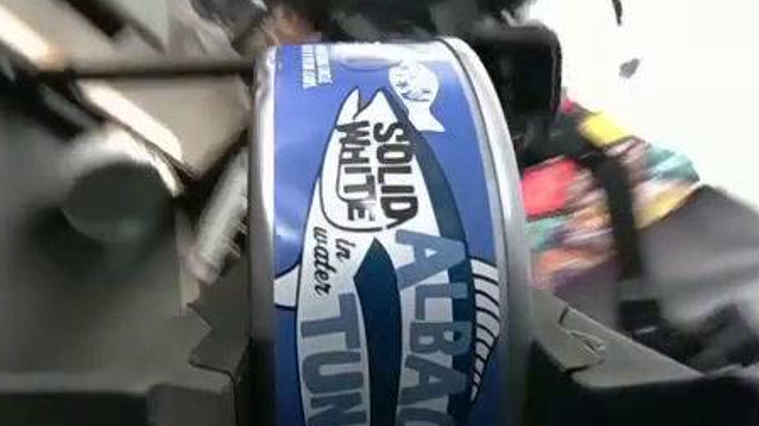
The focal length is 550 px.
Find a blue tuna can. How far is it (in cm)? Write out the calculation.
Pixel: (393, 323)
Edges: (251, 251), (526, 251)
Size in the image = 526 - 251 = 275 px
Physical size ≈ 3.5 cm
Depth = focal length × physical size / size in the image = 550 × 3.5 / 275 = 7.0 cm
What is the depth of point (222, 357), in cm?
6.1
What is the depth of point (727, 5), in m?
2.45
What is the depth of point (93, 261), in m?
0.44
